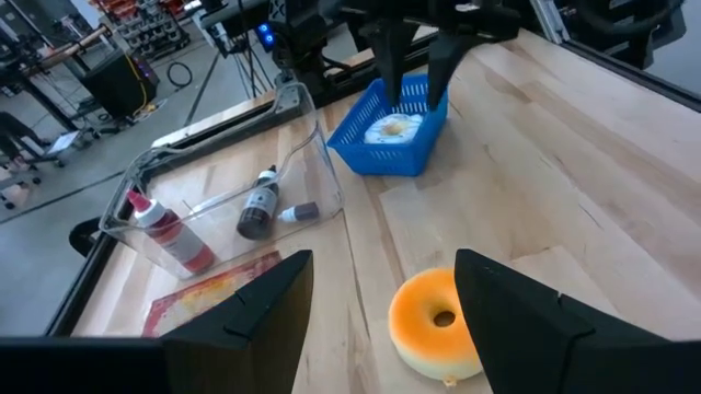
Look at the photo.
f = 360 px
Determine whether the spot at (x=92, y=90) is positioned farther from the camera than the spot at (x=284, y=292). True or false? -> True.
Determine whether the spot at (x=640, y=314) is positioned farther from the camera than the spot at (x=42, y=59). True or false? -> False.
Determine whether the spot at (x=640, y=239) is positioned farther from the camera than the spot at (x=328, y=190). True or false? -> False.
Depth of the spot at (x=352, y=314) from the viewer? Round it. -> 31 cm.
